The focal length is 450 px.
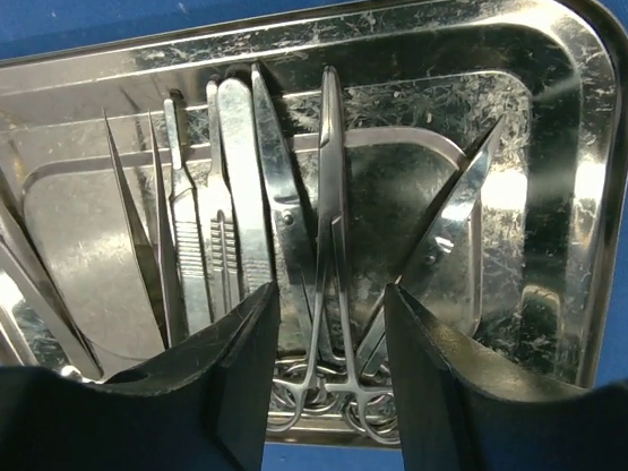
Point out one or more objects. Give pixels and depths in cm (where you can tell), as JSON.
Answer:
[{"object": "ring-handled forceps", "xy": [332, 178]}, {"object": "tray", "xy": [598, 110], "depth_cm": 11.4}]

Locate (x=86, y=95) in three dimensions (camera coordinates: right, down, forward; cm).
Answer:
(-7.3, -4.5, 14.6)

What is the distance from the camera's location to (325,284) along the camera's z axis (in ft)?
0.521

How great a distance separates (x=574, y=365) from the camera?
15.1 centimetres

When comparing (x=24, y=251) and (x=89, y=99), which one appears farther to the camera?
(x=24, y=251)

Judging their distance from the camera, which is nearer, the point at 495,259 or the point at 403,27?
the point at 403,27

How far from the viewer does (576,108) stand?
0.116 m

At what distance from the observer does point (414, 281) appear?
0.498 feet

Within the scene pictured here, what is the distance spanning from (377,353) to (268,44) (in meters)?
0.112

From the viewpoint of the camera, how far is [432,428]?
0.246 ft

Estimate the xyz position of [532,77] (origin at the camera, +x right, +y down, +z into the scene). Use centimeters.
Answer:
(5.9, -4.2, 11.7)

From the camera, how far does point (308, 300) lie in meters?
0.164

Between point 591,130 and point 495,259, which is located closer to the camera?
point 591,130

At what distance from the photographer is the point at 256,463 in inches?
4.21

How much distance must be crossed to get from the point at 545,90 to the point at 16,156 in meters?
0.177

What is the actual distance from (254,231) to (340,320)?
0.046 m

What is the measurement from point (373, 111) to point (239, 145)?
0.143ft

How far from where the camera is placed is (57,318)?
0.641 feet
